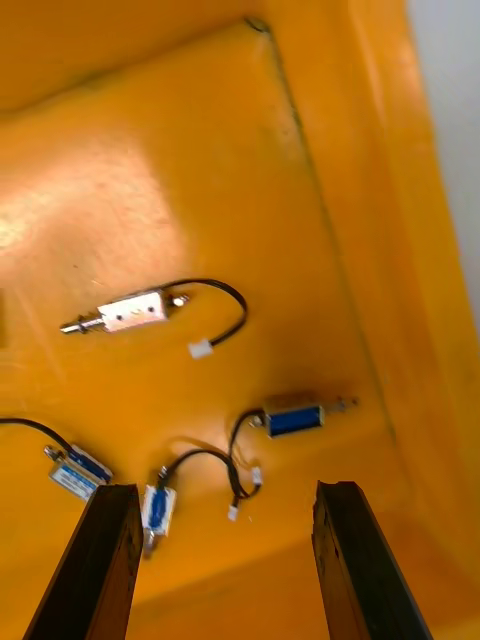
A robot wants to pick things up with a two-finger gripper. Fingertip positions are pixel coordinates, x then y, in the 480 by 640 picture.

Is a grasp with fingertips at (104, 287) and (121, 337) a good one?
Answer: Yes

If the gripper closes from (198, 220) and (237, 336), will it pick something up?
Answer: No

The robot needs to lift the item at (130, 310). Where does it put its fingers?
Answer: [[136, 267], [155, 339]]

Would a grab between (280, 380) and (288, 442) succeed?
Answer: Yes

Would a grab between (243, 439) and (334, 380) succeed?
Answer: Yes

